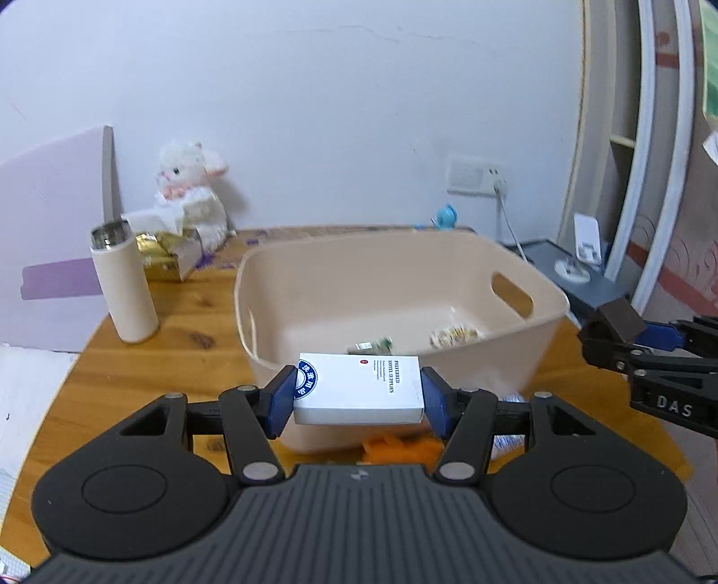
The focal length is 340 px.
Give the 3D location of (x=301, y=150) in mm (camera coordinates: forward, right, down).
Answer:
(658, -121, -298)

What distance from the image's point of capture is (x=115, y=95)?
1.624 feet

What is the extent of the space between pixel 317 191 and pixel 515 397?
1.909ft

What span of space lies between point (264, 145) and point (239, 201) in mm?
137

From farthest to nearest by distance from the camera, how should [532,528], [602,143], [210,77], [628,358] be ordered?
1. [602,143]
2. [210,77]
3. [628,358]
4. [532,528]

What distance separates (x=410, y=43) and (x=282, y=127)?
1.097 ft

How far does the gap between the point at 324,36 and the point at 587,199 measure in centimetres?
82.3

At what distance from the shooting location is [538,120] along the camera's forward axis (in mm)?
680

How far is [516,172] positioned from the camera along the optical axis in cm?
75.1

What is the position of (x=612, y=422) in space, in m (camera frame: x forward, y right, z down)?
(0.278, 0.290, 0.150)

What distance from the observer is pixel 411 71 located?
1.961 feet

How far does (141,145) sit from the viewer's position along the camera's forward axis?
1.889ft

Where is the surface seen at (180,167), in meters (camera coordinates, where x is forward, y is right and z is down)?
(0.535, -0.335, -0.232)

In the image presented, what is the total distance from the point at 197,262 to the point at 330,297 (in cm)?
31.5

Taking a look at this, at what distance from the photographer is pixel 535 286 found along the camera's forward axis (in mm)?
326

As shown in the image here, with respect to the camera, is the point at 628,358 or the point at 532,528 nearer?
the point at 532,528

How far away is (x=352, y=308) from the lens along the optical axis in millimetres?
425

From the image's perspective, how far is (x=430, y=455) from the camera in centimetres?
24.7

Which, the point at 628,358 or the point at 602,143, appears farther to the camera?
the point at 602,143

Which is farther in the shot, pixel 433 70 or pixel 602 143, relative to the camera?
pixel 602 143

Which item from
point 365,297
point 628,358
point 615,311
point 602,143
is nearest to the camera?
point 628,358

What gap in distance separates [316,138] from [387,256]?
1.283 ft

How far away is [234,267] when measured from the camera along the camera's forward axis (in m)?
0.566
